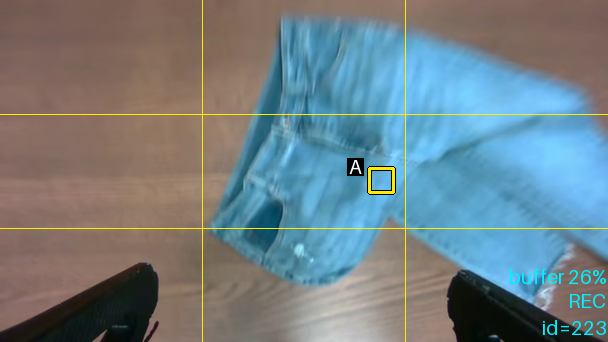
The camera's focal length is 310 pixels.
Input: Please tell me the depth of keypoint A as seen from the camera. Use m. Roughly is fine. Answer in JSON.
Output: {"estimate_m": 0.42}
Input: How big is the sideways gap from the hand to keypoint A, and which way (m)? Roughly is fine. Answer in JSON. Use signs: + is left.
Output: {"left_m": -0.10}
